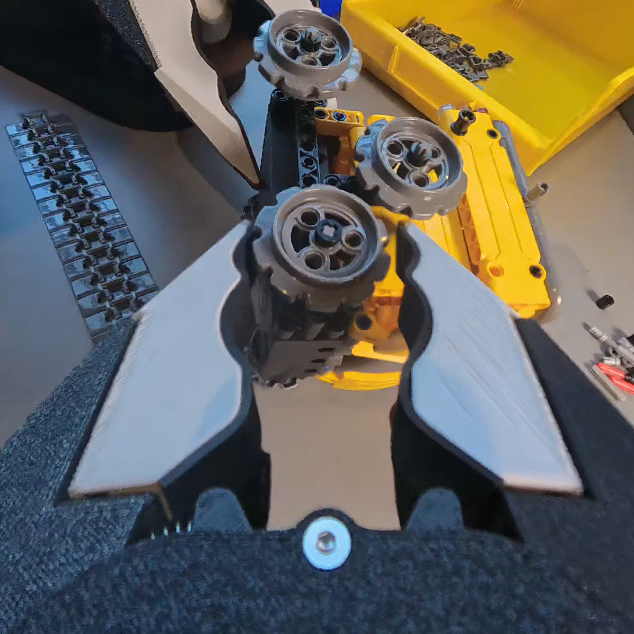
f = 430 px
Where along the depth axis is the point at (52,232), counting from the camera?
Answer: I'd estimate 0.245 m.
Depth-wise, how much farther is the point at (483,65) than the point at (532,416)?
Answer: Estimated 0.299 m.
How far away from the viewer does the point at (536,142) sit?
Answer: Its depth is about 0.269 m.
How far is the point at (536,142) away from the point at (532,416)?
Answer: Roughly 0.263 m in a straight line.
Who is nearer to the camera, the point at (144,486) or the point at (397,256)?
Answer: The point at (144,486) is nearer the lens.
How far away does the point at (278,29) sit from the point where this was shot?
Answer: The point at (278,29) sits about 0.140 m away.
